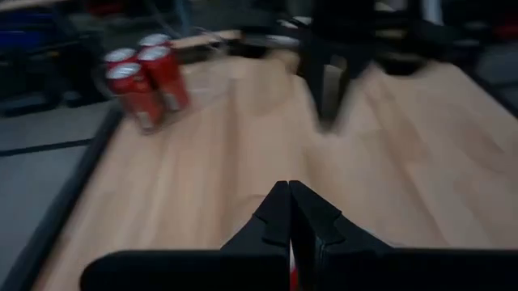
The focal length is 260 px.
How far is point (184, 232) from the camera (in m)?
0.368
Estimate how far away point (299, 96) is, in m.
0.544
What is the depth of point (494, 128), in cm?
40.7
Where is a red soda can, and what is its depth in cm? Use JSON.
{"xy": [123, 56], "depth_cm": 51.1}
